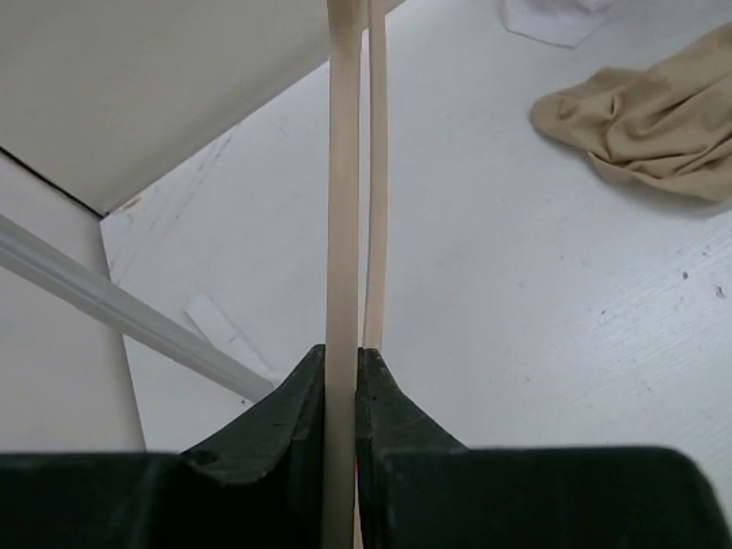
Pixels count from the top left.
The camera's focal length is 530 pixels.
Behind the spot at (502, 195), at a greater camera distance, sits the spot at (282, 161), by 13.4 cm.
The image puts the spot at (19, 52) at a depth of 57.9 cm.
The z-distance from the camera to the spot at (586, 23) is 57.7 cm.
Measured from the camera, the spot at (186, 382) is 56.8 cm away.
Going straight from the spot at (19, 52) to the spot at (502, 195) covers 53.7 cm.
The image puts the spot at (472, 176) at a depth of 54.8 cm.
Measured in 3D, the distance from the spot at (134, 433) to the spot at (282, 161) is 35.6 cm.
